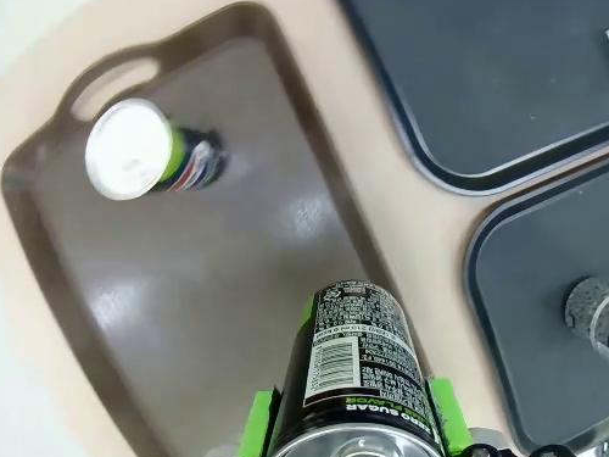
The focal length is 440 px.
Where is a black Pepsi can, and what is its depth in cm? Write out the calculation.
Location: (355, 355)
Edge pixels: (277, 416), (434, 416)
Apparent size = 434 − 277 = 157 px
True size ≈ 4.5 cm
Depth = focal length × true size / apparent size = 440 × 4.5 / 157 = 12.6 cm
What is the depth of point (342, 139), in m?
0.324
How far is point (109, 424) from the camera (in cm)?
40.0
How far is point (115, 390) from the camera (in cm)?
37.4
